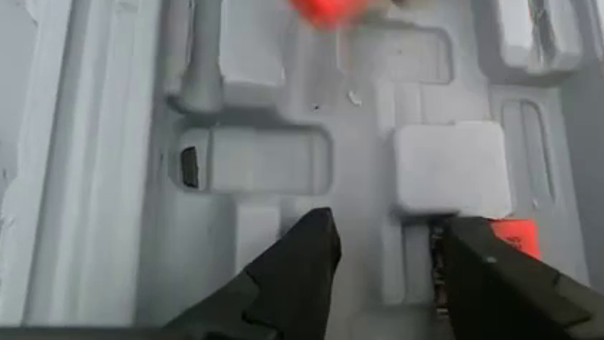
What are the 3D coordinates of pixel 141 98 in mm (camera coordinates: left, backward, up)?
(27, -81, 12)

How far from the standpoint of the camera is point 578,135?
4.02 inches

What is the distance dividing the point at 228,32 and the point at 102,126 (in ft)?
0.095

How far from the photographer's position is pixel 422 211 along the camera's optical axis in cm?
9.5

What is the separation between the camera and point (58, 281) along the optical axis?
7.4cm

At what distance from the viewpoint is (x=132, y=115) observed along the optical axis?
3.16 inches

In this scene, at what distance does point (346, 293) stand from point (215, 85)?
0.050 meters

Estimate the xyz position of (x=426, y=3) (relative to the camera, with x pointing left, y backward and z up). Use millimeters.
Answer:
(-29, -105, 39)

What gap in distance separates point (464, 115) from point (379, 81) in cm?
2.2

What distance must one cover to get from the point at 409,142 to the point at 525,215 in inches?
1.33

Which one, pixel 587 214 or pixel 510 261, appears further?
pixel 587 214

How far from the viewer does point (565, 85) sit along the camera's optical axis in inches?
4.15

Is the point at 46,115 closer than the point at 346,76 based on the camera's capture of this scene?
Yes

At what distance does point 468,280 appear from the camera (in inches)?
3.28

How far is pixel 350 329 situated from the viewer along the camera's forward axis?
3.79 inches

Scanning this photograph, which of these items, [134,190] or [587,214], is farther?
[587,214]

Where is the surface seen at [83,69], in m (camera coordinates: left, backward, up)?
(0.036, -0.080, 0.017)

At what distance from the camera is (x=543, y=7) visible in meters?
0.102

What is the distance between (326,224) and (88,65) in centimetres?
5.1

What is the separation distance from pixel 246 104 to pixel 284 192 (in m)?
0.020

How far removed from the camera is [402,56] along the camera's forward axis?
0.103 m
